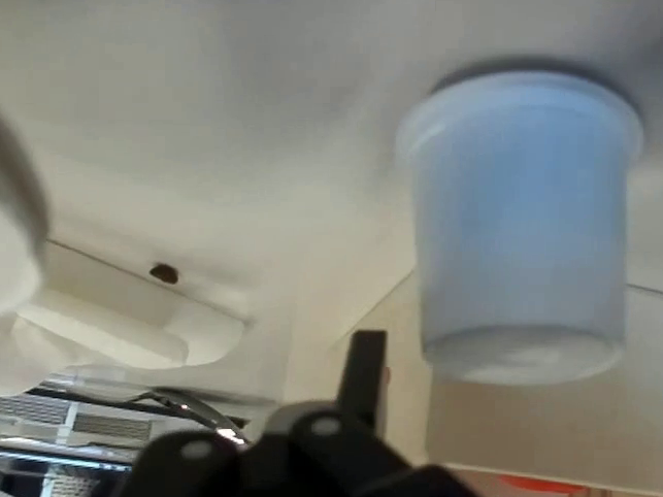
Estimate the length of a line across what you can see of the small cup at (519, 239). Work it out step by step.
Actual size ≈ 6.3 cm
Edges: (519, 62), (519, 385)
Size in pixels = 385 − 62 = 323 px
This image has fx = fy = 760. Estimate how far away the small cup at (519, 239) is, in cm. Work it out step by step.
Distance from the camera = focal length × actual size ÷ size in pixels = 760 × 6.3 ÷ 323 = 14.8 cm
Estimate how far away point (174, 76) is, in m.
0.15
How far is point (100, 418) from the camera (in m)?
0.56
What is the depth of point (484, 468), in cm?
20.1
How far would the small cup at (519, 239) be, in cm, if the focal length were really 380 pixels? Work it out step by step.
Distance from the camera = focal length × actual size ÷ size in pixels = 380 × 6.3 ÷ 323 = 7.4 cm
